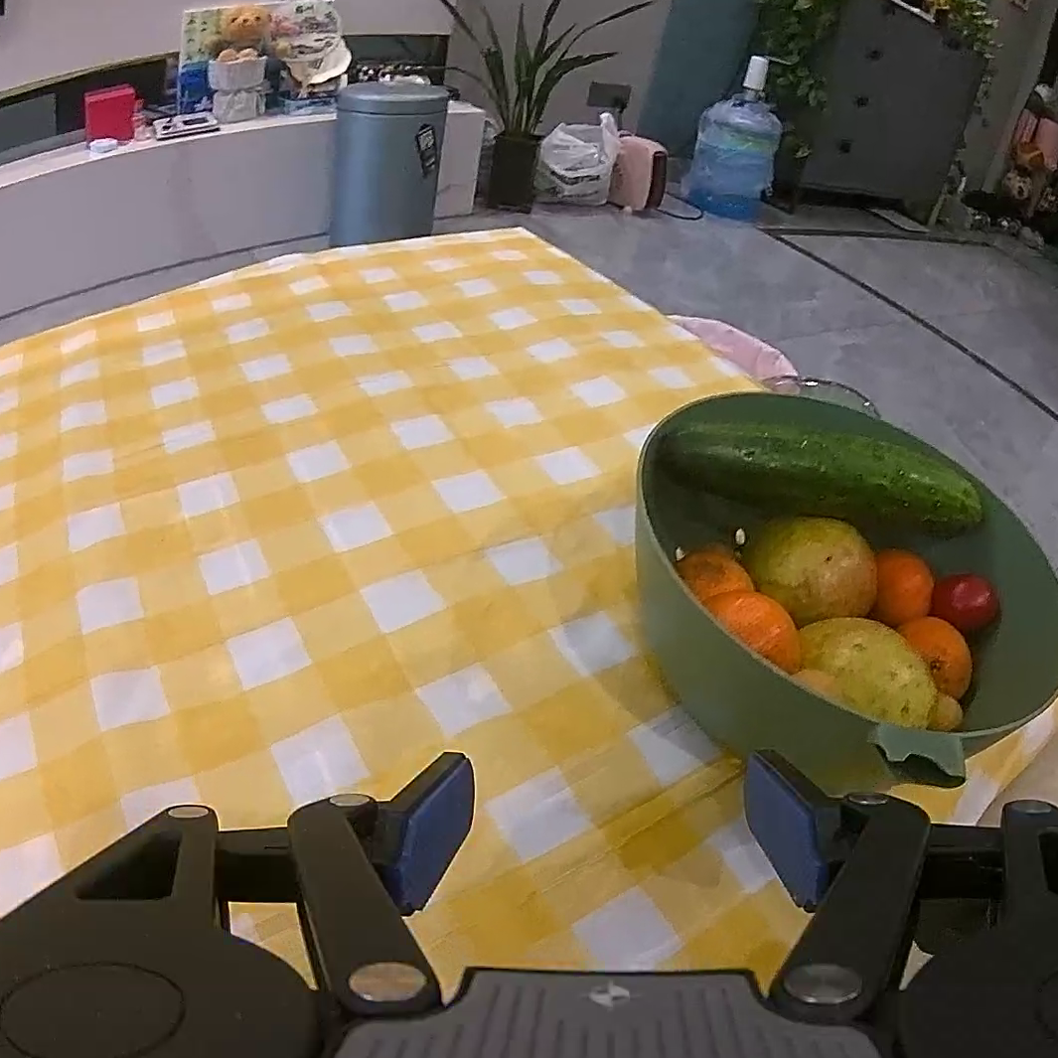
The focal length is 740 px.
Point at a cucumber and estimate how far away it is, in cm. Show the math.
Position in the image: (801, 472)
Opposite edges: (815, 513), (827, 431)
Span in the image = sqrt((827 - 815)^2 + (513 - 431)^2) = 83 px
True span ≈ 3.7 cm
Distance = focal length * true span / span in the image = 740 * 3.7 / 83 = 33.0 cm
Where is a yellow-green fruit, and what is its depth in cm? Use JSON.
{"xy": [878, 670], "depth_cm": 26.0}
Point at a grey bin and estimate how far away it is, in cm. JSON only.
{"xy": [386, 122], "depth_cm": 126.4}
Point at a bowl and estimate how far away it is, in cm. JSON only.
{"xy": [745, 700], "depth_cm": 24.0}
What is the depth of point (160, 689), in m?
0.26
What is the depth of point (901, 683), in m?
0.26
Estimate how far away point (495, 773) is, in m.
0.27
